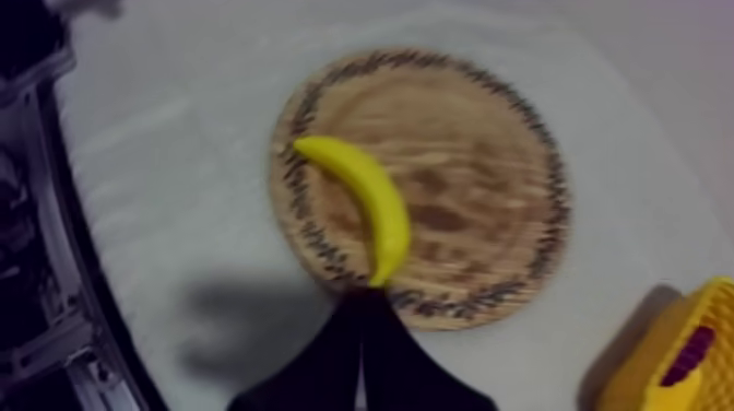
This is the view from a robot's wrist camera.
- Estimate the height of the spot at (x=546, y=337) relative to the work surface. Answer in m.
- 0.000 meters
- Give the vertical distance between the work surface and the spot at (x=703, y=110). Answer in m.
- 0.069 meters
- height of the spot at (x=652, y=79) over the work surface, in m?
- 0.033 meters
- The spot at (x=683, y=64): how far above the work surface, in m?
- 0.086 meters
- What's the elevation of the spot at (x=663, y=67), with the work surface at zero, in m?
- 0.058 meters
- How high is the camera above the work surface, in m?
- 0.347 meters
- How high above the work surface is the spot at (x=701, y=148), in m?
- 0.033 meters
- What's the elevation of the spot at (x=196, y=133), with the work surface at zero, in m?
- 0.000 meters
